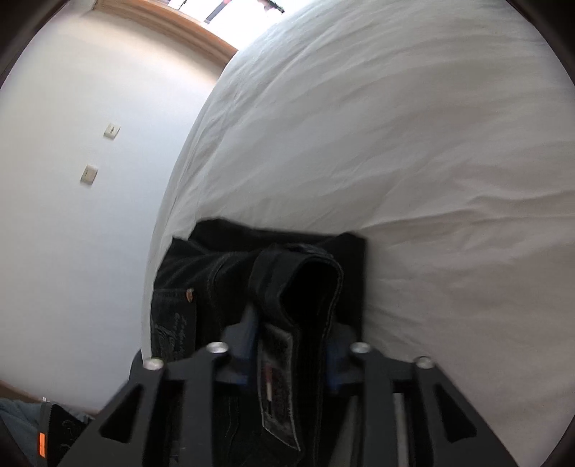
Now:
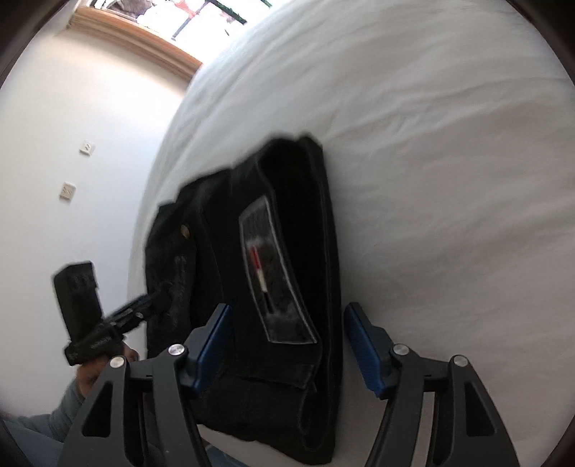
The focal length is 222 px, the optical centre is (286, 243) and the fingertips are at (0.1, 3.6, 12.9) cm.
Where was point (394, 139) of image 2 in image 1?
[455, 261]
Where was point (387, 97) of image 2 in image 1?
[458, 181]
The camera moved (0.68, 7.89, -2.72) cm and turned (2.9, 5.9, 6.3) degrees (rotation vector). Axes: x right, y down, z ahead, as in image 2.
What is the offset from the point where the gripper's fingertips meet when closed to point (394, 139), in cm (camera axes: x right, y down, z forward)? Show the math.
In image 1: (455, 261)
Lens distortion: too large to triangulate
Depth by eye ≈ 13.2 cm
Right of the camera ≈ 7.8 cm
Down from the camera ≈ -7.4 cm
Offset = (right, down, depth) - fingertips = (7.8, -7.4, 13.2) - (0.1, 3.6, 12.9) = (7.7, -11.0, 0.3) cm
Between the fingers? no
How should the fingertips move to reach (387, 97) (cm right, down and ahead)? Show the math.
In image 1: (458, 181)
Lens distortion: too large to triangulate
Depth by eye ≈ 14.3 cm
Right of the camera ≈ 8.6 cm
Down from the camera ≈ -12.4 cm
Offset = (right, down, depth) - fingertips = (8.6, -12.4, 14.3) - (0.1, 3.6, 12.9) = (8.5, -16.0, 1.4) cm
Between the fingers? no
